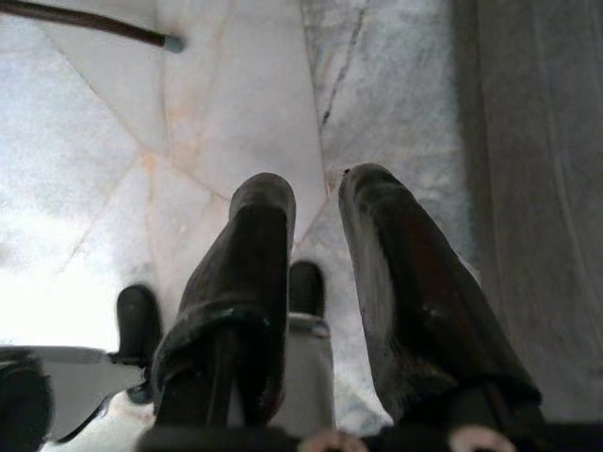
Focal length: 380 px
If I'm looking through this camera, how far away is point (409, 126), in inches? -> Roughly 25.5 in.
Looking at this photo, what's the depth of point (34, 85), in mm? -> Looks like 658 mm.
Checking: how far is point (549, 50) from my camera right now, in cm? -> Somewhere near 30.2 cm.
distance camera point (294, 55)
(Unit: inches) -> Estimated at 25.6 in.
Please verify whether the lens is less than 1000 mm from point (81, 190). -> Yes.
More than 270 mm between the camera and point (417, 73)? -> Yes.
